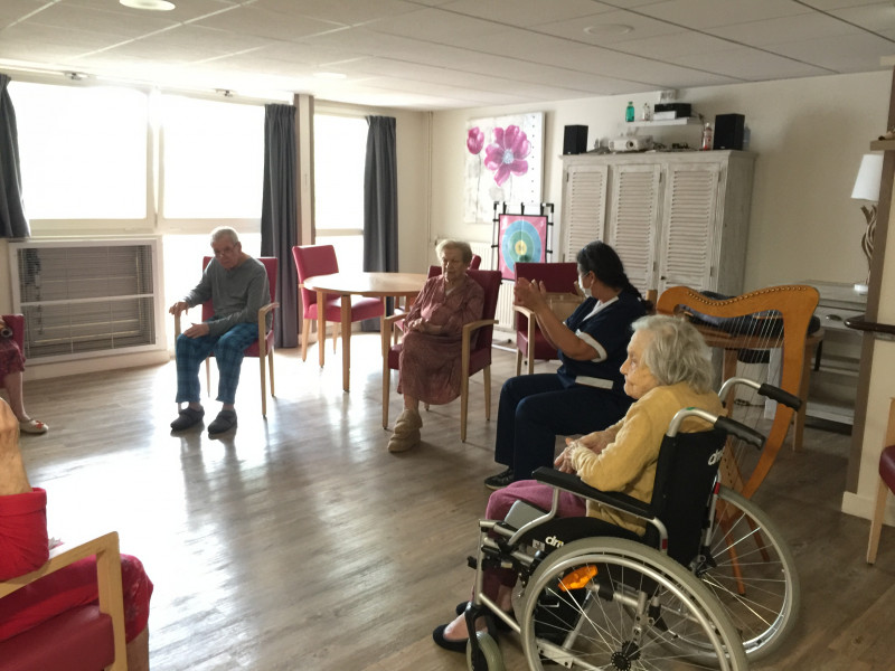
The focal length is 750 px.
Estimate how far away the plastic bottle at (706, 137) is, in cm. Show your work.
Edge pixels: (708, 122), (706, 150)
Real size ≈ 18.9 cm
Size in pixels = √((708 − 706)² + (150 − 122)²) = 28 px
Distance from the camera = focal length × real size ÷ size in pixels = 750 × 18.9 ÷ 28 = 506.2 cm
